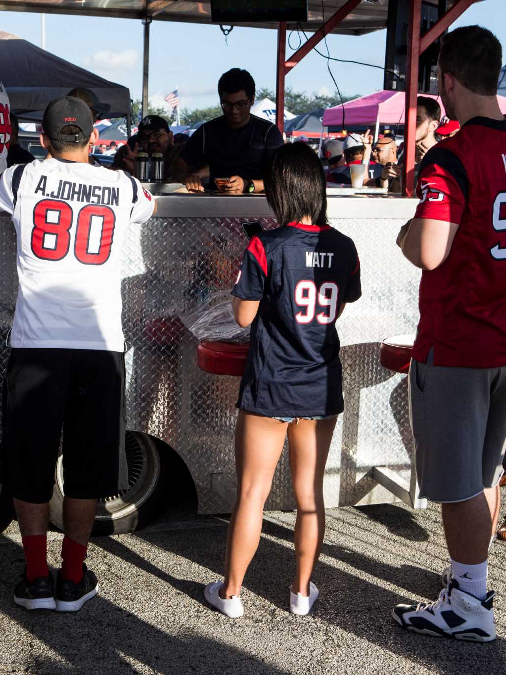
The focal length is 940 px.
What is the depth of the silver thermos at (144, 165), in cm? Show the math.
Opposite edges: (142, 151), (145, 182)
Physical size across the view ~ 18.7 cm
Size in pixels = sqrt((145 - 142)**2 + (182 - 151)**2) = 31 px
Distance from the camera = focal length * physical size / size in pixels = 940 * 18.7 / 31 = 567.0 cm
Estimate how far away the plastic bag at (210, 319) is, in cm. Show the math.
Opposite edges: (186, 327), (248, 328)
Physical size across the view ~ 26.8 cm
Size in pixels = sqrt((248 - 186)**2 + (328 - 327)**2) = 62 px
Distance from the camera = focal length * physical size / size in pixels = 940 * 26.8 / 62 = 406.3 cm
